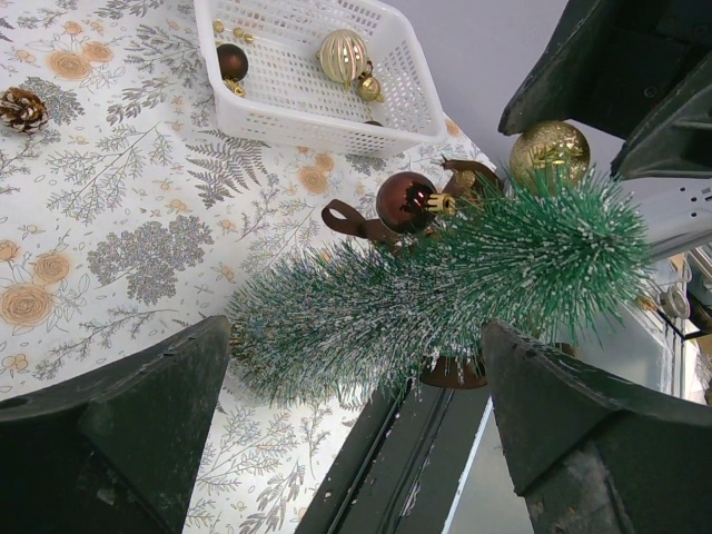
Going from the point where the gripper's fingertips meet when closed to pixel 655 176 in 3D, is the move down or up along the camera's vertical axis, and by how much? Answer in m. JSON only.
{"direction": "up", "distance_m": 0.063}

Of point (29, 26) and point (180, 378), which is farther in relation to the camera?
point (29, 26)

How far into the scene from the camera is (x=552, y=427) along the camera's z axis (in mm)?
94

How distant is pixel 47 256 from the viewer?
0.412 meters

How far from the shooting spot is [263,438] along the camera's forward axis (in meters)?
0.451

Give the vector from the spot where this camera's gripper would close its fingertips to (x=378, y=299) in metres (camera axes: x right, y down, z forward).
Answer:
(0.015, -0.002, 0.110)

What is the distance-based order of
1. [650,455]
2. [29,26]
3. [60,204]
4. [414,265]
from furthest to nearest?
[29,26]
[60,204]
[414,265]
[650,455]

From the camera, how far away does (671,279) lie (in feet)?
3.549

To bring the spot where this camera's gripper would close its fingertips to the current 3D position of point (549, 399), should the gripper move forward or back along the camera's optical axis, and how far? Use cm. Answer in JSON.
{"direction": "back", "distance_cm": 5.3}

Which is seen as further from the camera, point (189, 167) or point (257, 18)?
point (257, 18)

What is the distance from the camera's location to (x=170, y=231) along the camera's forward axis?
483 mm

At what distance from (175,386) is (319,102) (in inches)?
25.23

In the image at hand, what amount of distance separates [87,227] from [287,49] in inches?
16.69

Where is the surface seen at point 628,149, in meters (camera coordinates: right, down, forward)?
(0.111, -0.050, 0.175)

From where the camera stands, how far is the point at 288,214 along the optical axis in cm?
57.4

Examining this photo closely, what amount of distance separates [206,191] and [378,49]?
41.6cm

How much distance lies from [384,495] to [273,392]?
0.594ft

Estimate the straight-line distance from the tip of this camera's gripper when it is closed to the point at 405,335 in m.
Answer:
0.108

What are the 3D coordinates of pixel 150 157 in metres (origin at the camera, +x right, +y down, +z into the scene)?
(-0.242, -0.133, 0.504)

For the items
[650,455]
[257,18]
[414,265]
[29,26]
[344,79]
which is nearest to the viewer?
[650,455]

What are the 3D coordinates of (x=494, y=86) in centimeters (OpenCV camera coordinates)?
(25.8, -34.9, 81.4)

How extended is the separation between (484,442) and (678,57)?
1.688 feet

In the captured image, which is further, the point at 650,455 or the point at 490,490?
the point at 490,490

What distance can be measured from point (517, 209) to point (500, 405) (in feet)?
0.268

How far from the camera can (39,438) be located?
0.201 ft

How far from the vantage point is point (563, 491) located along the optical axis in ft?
0.293

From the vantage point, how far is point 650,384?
0.871 metres
